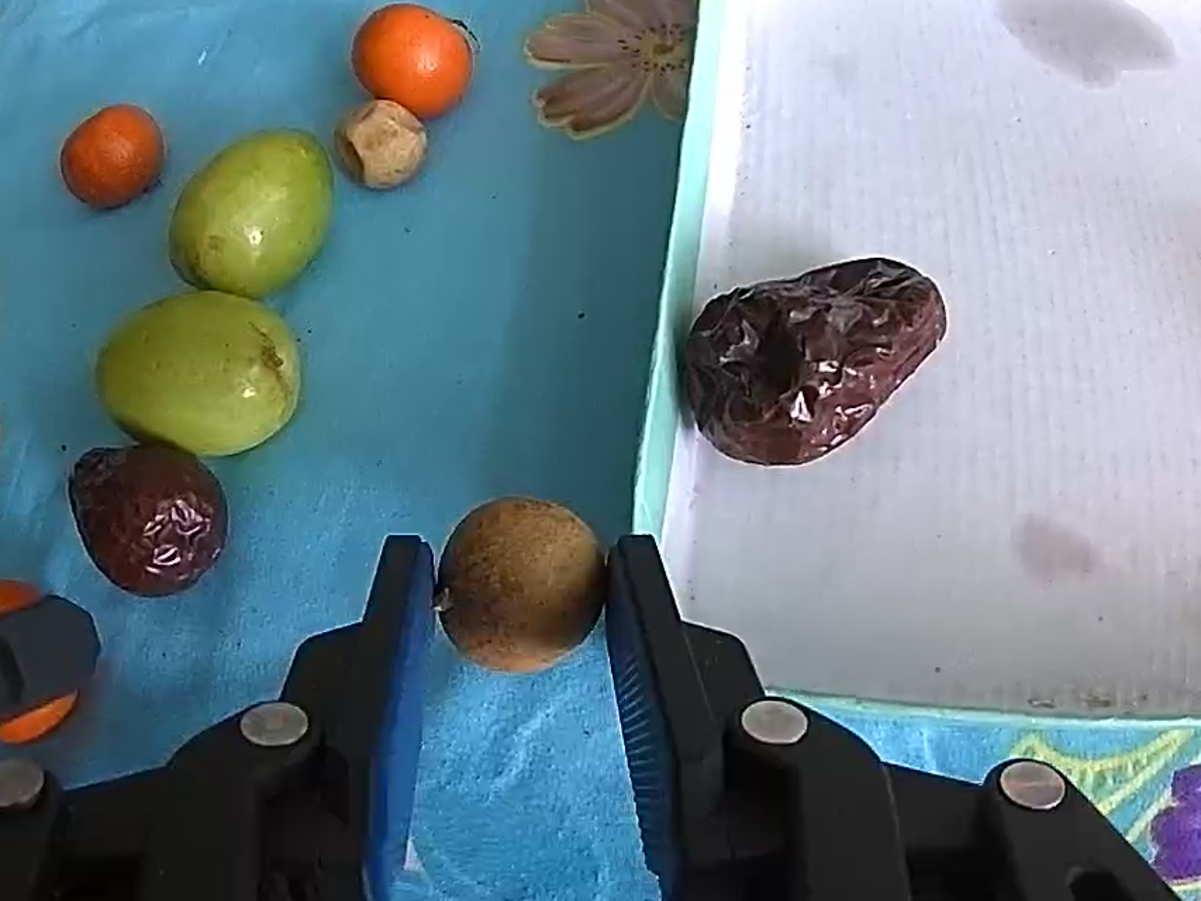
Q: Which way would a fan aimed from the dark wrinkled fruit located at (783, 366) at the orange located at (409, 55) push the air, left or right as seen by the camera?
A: Left.
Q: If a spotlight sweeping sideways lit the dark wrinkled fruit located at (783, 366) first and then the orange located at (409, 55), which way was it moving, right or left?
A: Left.
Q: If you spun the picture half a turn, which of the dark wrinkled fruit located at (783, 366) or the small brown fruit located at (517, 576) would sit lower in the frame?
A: The dark wrinkled fruit.
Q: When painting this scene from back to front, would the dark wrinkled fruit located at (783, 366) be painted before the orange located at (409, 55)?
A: No.
